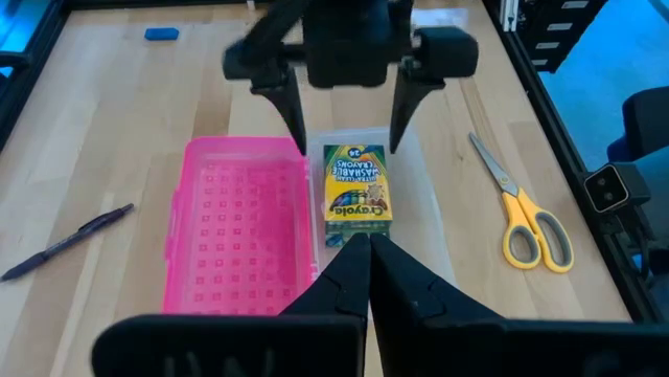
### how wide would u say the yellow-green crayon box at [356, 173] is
roughly 6.9 centimeters

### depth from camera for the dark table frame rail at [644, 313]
roughly 33.9 centimeters

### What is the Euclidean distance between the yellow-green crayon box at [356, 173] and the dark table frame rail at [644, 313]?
roughly 32.4 centimeters

